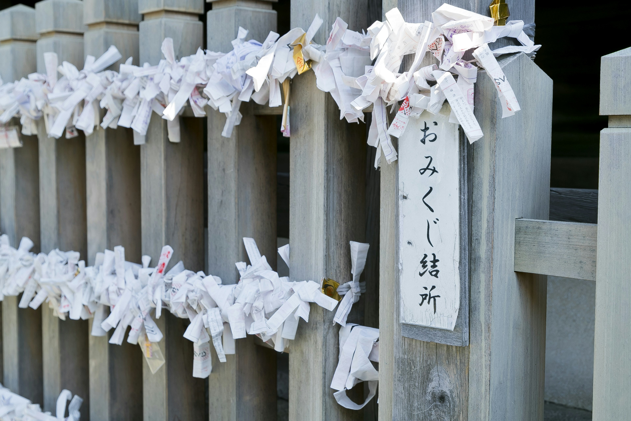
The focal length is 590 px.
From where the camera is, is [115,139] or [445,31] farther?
[115,139]

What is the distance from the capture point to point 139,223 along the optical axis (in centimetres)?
168

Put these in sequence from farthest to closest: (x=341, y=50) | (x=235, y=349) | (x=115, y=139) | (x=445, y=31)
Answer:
(x=115, y=139), (x=235, y=349), (x=341, y=50), (x=445, y=31)

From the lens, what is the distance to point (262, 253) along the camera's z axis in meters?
1.36

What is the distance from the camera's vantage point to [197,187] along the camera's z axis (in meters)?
1.53

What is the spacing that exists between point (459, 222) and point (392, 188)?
0.16 m

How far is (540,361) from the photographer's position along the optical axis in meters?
1.04

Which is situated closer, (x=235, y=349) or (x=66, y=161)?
(x=235, y=349)

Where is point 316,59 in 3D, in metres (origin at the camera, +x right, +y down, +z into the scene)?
(0.00, -0.28, 1.09)

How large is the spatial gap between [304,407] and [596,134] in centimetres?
142

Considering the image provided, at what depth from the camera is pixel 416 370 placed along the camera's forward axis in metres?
0.96

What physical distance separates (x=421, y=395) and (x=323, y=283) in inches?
11.7

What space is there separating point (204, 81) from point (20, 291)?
941 mm

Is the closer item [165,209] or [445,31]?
[445,31]

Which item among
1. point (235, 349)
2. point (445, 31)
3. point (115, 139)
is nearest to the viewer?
point (445, 31)

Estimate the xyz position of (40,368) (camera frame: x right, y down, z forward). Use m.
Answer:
(-0.88, 0.51, 1.90)

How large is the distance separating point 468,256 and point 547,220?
5.9 inches

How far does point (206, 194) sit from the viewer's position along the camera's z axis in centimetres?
266

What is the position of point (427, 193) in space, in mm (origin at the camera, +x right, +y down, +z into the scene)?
(171, -26, 902)

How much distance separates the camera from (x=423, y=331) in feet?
3.03

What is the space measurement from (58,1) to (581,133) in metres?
1.70

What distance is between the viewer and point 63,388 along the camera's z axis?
1.74 m

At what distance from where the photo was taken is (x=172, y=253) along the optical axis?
1.43 meters
